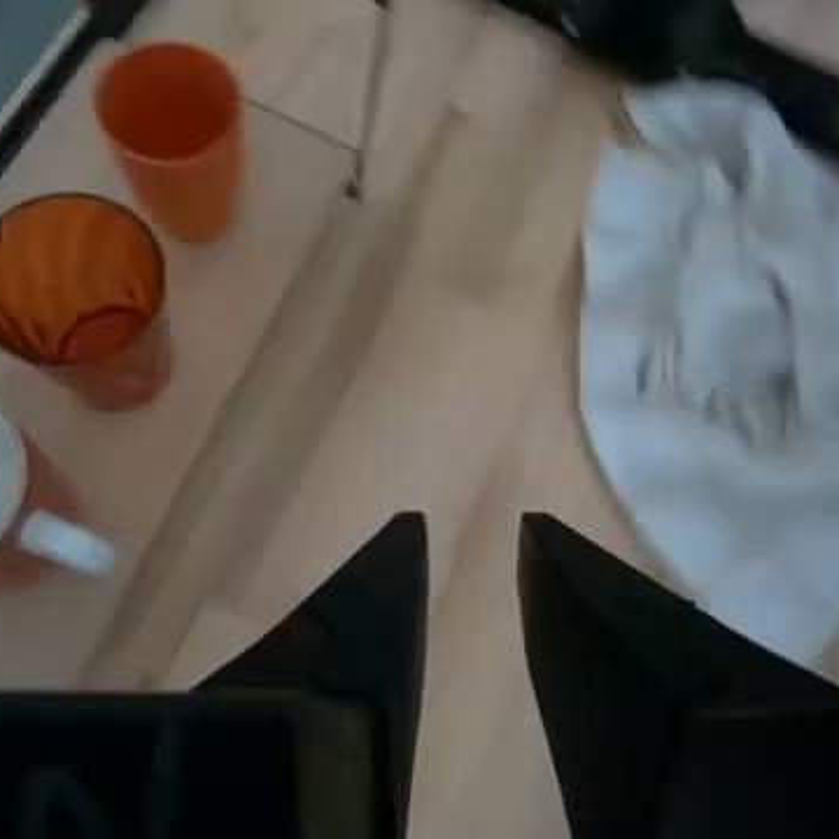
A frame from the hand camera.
Looking at this photo, what's the depth of the smaller orange cup at (166,103)? Measure in inches. Use a full sentence.
=> From where the picture was taken, the smaller orange cup at (166,103) is about 17.1 inches away.
Can you tell whether the smaller orange cup at (166,103) is broader than 1 inch? Return a boolean.
=> True
For the log: distance between the smaller orange cup at (166,103) and the small cup at (68,257)? Measure in inches. Use a full sentence.
=> From the smaller orange cup at (166,103) to the small cup at (68,257) it is 4.6 inches.
What's the depth to the small cup at (68,257)? Measure in inches. Use a full sentence.
=> The distance from the camera to the small cup at (68,257) is 15.1 inches.
